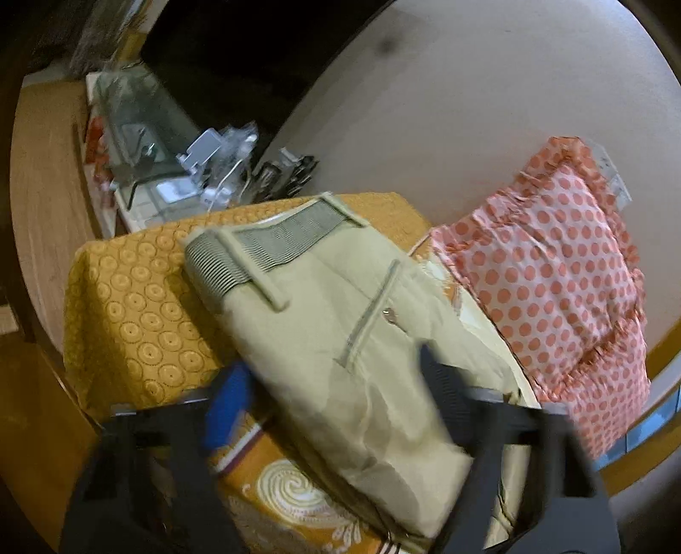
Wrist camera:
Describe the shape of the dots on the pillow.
The dots on the pillow are round.
camera to the spot at (x=463, y=76) distance pls
Answer in cm. Digits only.
42.0
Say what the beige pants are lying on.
The beige pants are lying on patterned yellow and orange fabric.
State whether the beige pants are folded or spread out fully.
The beige pants are folded.
What's the depth to the beige pants at (x=341, y=341)? Answer in cm. Digits only.
13.7
what depth is the spot at (x=136, y=307) at
Answer in cm. Digits only.
9.2
